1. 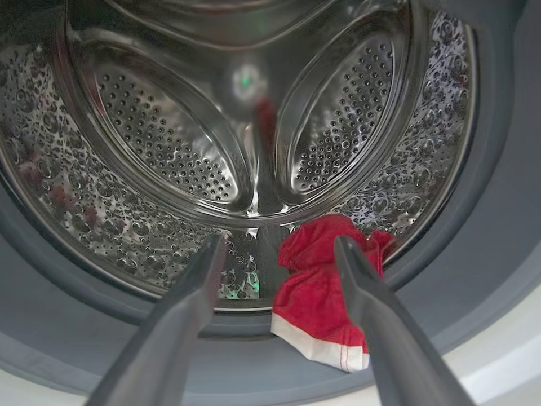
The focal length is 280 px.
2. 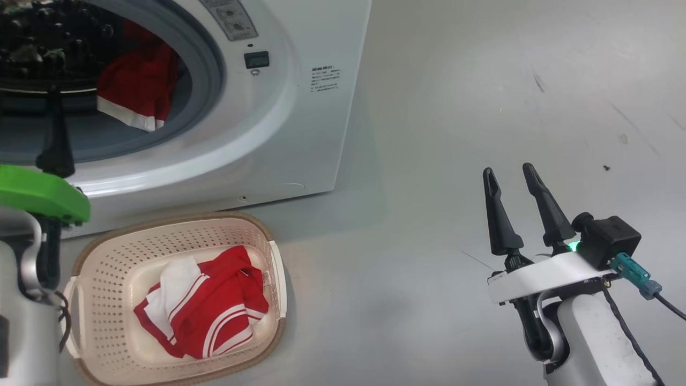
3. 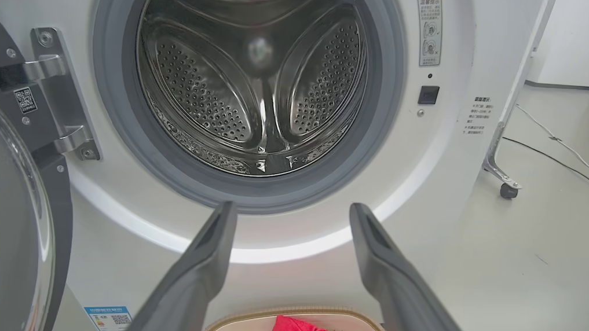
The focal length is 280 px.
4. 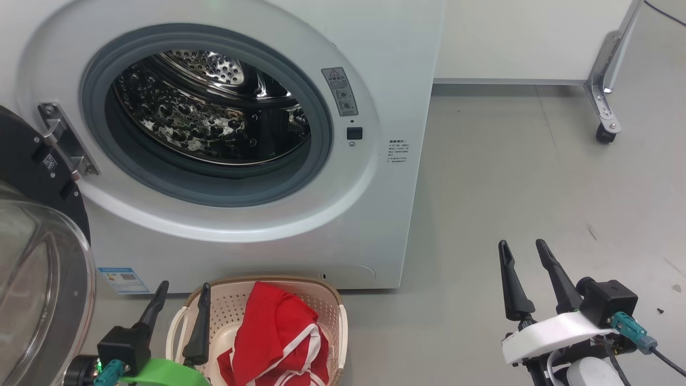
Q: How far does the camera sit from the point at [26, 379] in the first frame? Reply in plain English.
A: The camera depth at the point at [26, 379] in the first frame is 14.5 cm.
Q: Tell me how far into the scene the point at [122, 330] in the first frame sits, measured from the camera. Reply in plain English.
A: The range from the camera to the point at [122, 330] in the first frame is 18.1 cm.
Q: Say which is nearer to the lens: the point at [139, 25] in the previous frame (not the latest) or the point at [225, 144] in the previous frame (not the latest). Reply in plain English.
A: In the depth comparison of the point at [139, 25] in the previous frame (not the latest) and the point at [225, 144] in the previous frame (not the latest), the closer one is the point at [139, 25] in the previous frame (not the latest).
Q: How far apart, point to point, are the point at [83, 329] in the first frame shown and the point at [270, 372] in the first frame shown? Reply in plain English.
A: As the crow flies, the point at [83, 329] in the first frame shown to the point at [270, 372] in the first frame shown is 11.8 cm.
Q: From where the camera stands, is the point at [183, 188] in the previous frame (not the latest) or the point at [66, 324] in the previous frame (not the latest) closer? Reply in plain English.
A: Of the point at [183, 188] in the previous frame (not the latest) and the point at [66, 324] in the previous frame (not the latest), the lower depth value goes to the point at [183, 188] in the previous frame (not the latest).
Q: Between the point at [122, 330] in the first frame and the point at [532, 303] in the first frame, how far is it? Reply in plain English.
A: The Euclidean distance from the point at [532, 303] in the first frame to the point at [122, 330] in the first frame measures 25.5 cm.
